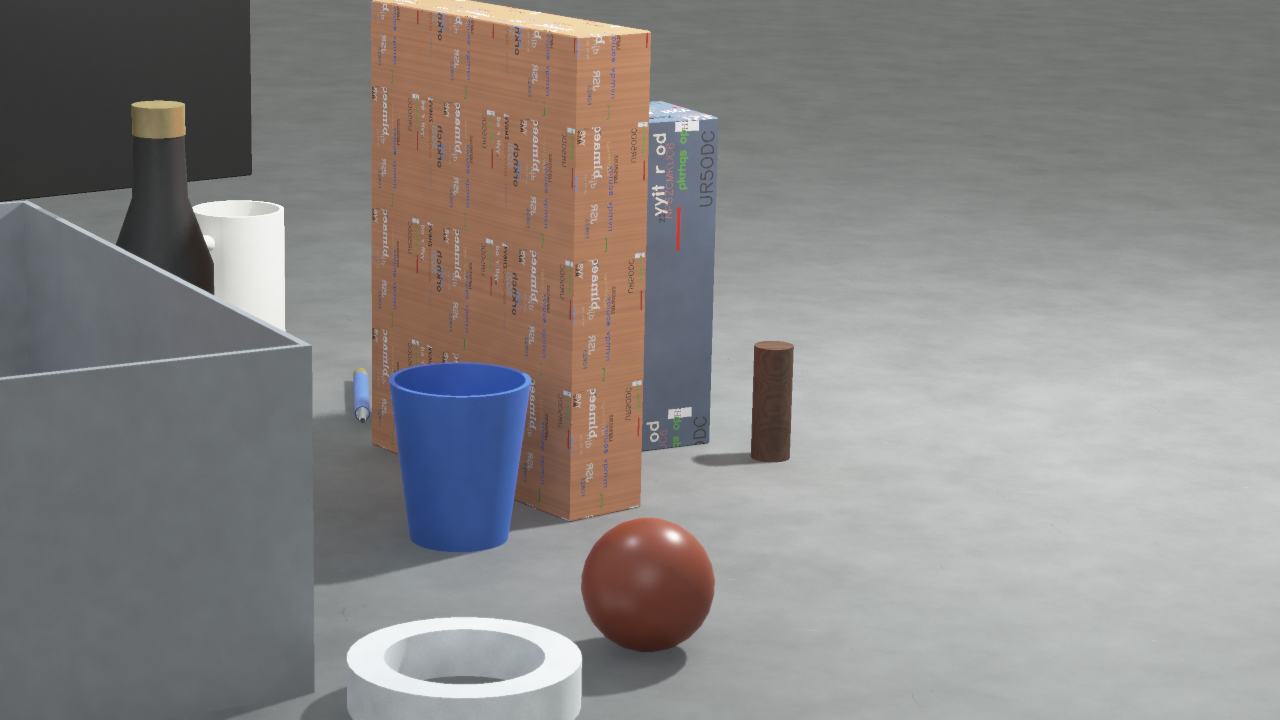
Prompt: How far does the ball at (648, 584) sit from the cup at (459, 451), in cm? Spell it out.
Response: Twenty centimetres.

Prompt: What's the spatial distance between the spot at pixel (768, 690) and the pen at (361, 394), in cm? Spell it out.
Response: Fifty-seven centimetres.

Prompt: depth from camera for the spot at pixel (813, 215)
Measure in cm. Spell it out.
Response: Two hundred fifty-two centimetres.

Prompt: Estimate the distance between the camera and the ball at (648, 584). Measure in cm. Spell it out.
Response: One hundred thirty-four centimetres.

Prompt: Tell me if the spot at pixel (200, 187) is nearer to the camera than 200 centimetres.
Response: No.

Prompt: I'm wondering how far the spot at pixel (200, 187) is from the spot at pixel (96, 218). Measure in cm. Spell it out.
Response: Eighteen centimetres.

